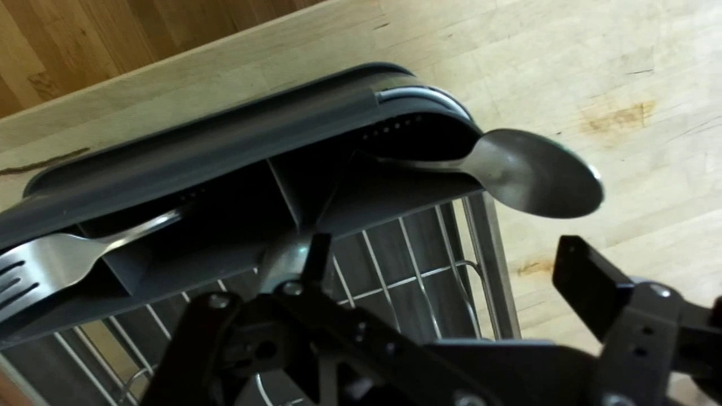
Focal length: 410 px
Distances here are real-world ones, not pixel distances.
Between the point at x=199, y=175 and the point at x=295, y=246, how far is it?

5.6 cm

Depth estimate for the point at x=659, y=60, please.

35.2 cm

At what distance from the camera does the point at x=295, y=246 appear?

20.5 cm

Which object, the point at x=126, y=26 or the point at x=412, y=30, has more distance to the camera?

The point at x=126, y=26

